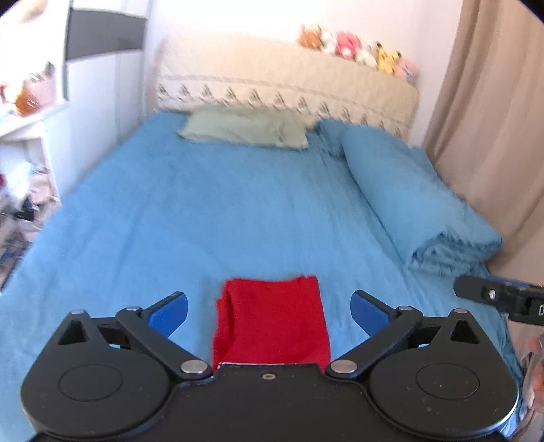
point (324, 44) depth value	1.29 m.
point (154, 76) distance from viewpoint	1.35 m.
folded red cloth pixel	(272, 320)
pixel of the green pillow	(245, 131)
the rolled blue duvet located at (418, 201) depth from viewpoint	0.74 m.
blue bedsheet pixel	(211, 218)
